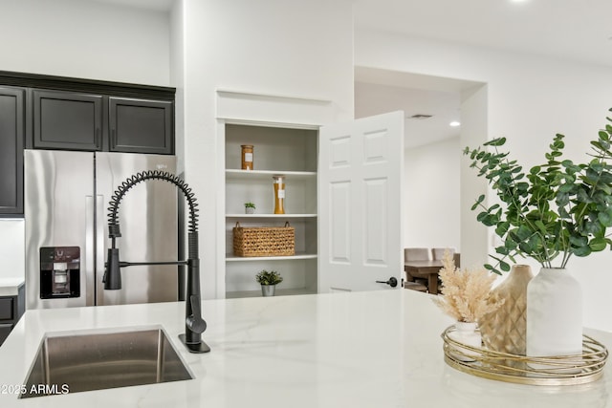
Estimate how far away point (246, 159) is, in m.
3.805
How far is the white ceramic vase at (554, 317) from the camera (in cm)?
102.6
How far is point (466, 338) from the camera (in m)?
1.160
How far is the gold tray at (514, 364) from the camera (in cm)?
102.7
